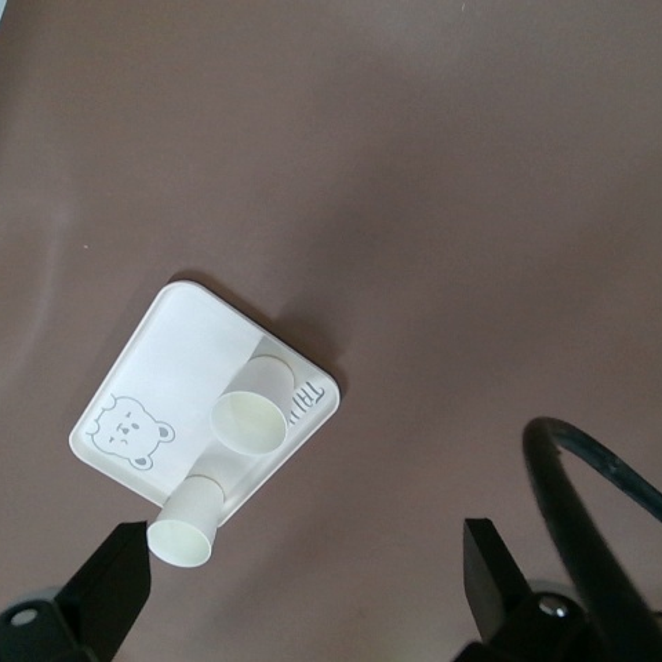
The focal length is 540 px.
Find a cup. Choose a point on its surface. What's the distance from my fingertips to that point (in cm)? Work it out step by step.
Where the fingertips would meet: at (306, 527), depth ~ 16.4 cm
Cup: at (250, 414), depth ~ 50.3 cm
Forward = object depth - fingertip depth = 50.3 - 16.4 = 33.9 cm
Right of the fingertips ~ -7.5 cm
Down from the fingertips ~ 1.7 cm
Distance = sqrt(forward**2 + right**2 + down**2) = sqrt(33.9**2 + (-7.5)**2 + 1.7**2) = 34.8 cm
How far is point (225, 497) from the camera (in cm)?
66.7
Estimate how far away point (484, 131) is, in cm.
43.2
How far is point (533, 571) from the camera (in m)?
0.668
